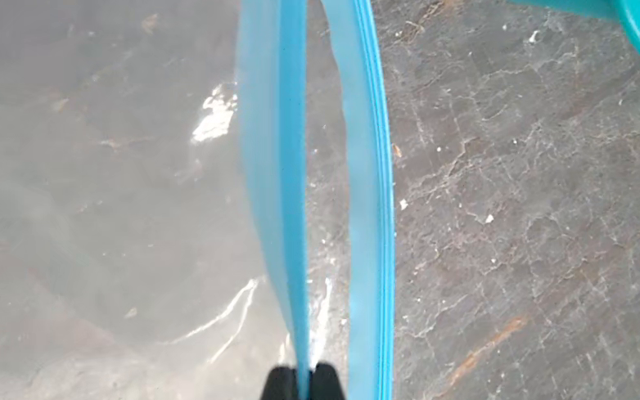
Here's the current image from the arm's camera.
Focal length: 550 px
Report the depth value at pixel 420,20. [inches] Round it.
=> Looking through the camera, pixel 420,20 is about 10 inches away.
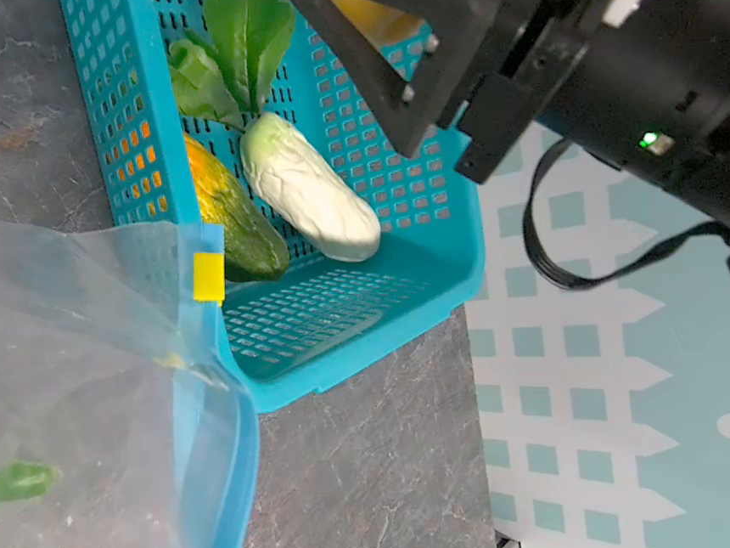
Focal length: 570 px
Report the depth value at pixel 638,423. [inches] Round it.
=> Looking through the camera, pixel 638,423 is about 25 inches away.
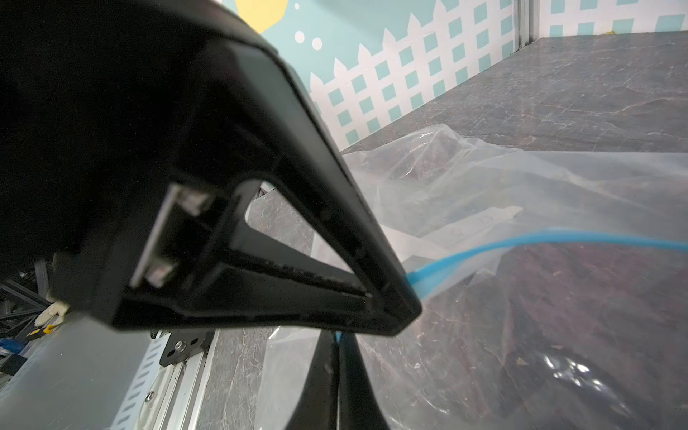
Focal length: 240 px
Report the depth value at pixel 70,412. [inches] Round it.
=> Looking through the camera, pixel 70,412 is about 12 inches away.
